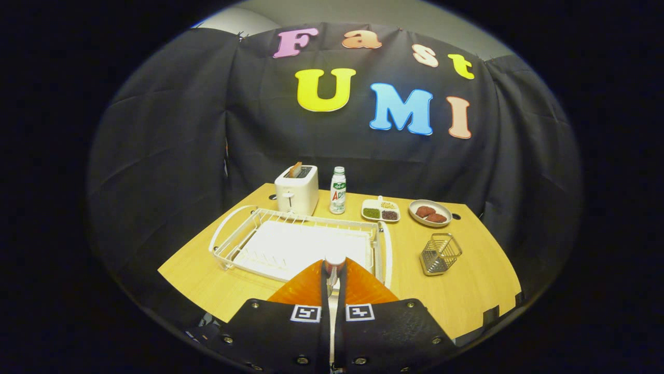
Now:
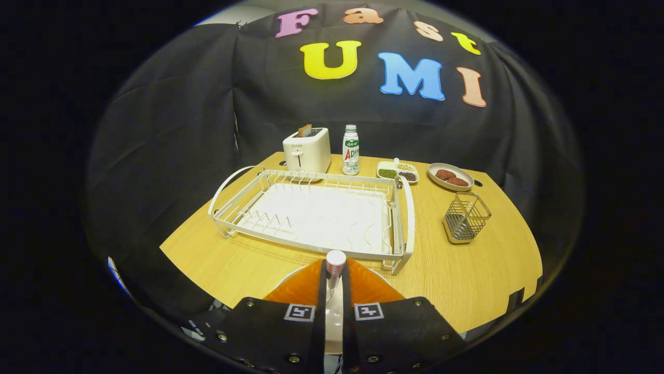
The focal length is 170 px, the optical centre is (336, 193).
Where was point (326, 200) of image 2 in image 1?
[315, 239]
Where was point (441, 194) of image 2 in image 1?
[419, 230]
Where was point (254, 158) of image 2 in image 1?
[244, 187]
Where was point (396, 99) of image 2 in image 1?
[384, 135]
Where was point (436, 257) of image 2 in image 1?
[412, 291]
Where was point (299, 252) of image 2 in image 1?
hidden
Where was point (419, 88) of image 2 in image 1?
[408, 122]
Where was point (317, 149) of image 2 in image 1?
[307, 191]
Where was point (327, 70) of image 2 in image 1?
[319, 101]
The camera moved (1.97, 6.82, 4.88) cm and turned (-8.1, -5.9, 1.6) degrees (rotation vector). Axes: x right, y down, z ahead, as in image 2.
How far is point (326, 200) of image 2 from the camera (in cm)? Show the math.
In image 1: (315, 239)
Lens distortion: too large to triangulate
Depth by eye: about 46.7 cm
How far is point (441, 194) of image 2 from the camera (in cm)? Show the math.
In image 1: (419, 230)
Lens distortion: too large to triangulate
Depth by eye: about 48.3 cm
